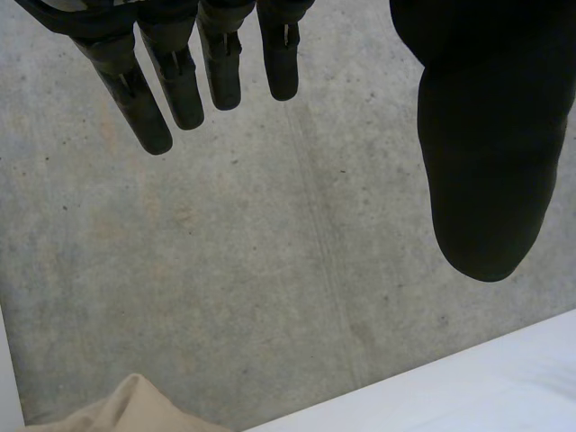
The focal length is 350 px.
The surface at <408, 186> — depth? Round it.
Estimated at 30 inches.
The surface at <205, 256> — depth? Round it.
Estimated at 26 inches.
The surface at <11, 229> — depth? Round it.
Estimated at 24 inches.
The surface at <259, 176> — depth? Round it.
Estimated at 27 inches.
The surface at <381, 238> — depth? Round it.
Estimated at 29 inches.
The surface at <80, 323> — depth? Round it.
Estimated at 24 inches.
